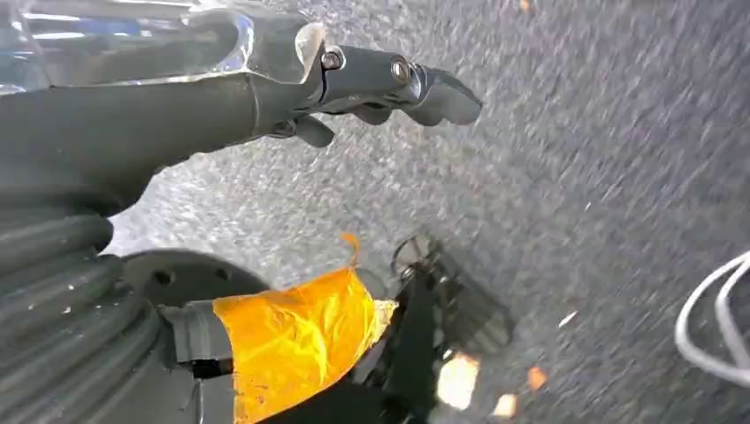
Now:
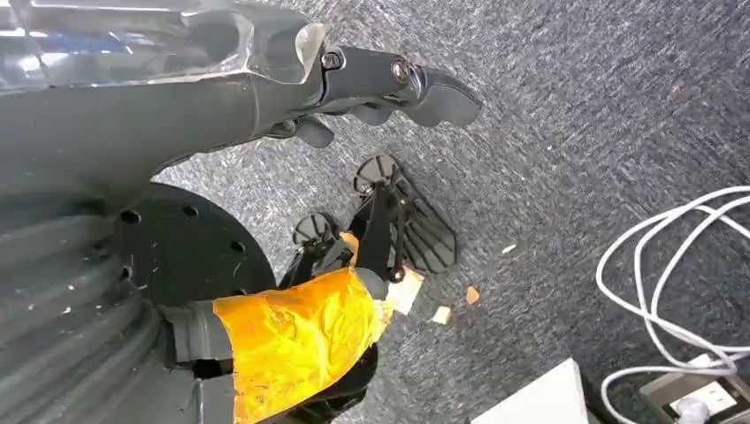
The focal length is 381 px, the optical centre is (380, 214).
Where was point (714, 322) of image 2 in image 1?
out of view
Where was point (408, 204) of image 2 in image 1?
[449, 282]
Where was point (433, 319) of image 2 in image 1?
[497, 411]
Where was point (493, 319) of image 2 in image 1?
[568, 405]
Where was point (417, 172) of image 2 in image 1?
[455, 248]
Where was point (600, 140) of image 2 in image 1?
[641, 190]
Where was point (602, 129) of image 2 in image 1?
[640, 179]
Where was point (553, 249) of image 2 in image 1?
[618, 314]
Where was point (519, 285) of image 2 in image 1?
[589, 360]
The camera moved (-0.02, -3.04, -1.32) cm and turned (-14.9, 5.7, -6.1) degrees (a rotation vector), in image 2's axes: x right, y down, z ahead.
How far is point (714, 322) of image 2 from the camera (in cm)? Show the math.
Match in image 1: out of view, so can't triangulate
Depth by eye ≈ 57.9 cm
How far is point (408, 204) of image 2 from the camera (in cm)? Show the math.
Match in image 1: (449, 282)
Lens distortion: small
Without the rotation = (449, 282) rotated by (14.9, -5.7, 6.1) degrees = (407, 187)
Shift in y = 187 - 204 = -17 px
Pixels from centre = 187 - 214 = -27 px
Depth = (focal length · move down - pixels from centre · move ahead) / shift = (381 · (-3.04) - (-27) · (-1.32)) / (-17) = (-1158.24 - 35.64) / (-17) = -1193.88 / (-17) = 70.2 cm
